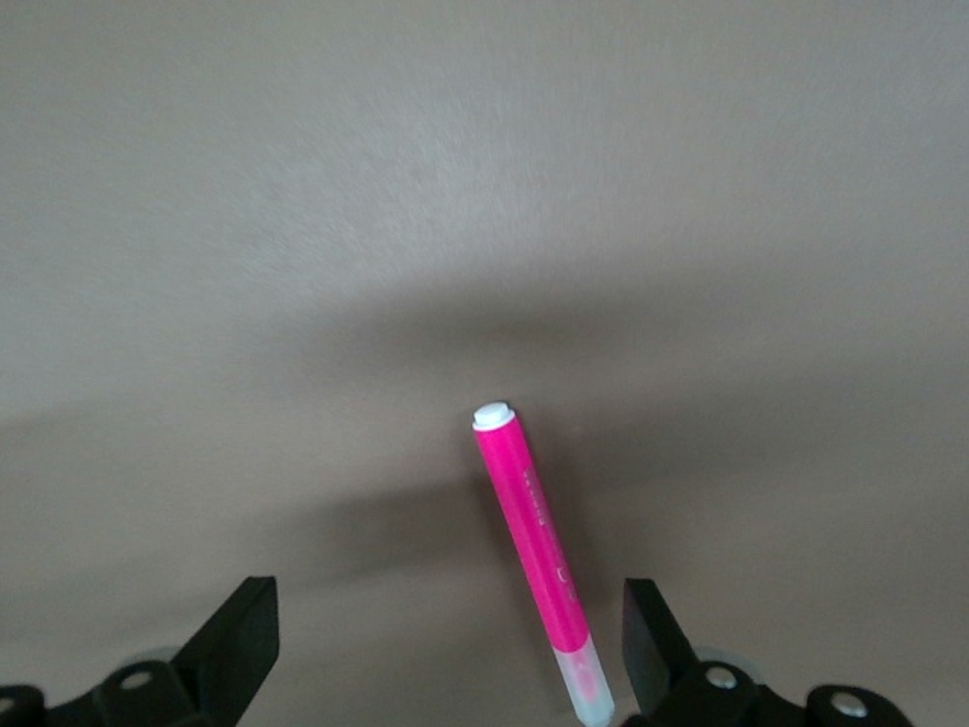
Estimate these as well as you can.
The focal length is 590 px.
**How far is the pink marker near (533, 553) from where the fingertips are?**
59 mm

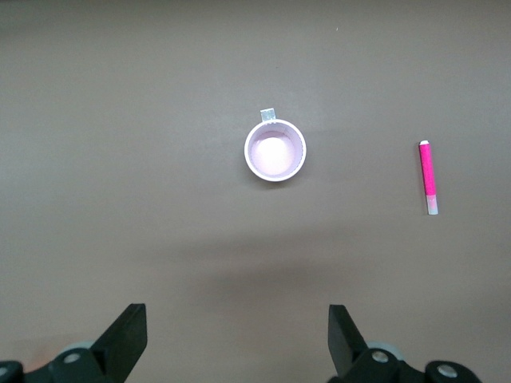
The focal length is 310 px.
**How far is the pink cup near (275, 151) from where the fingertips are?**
393 mm

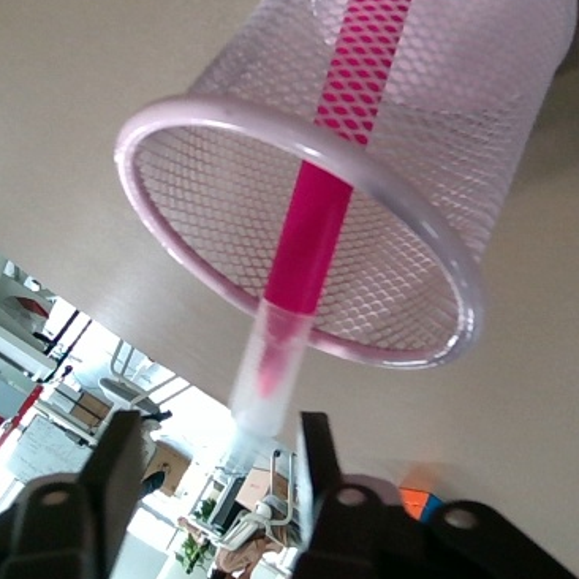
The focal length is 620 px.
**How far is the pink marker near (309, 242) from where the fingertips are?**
65 mm

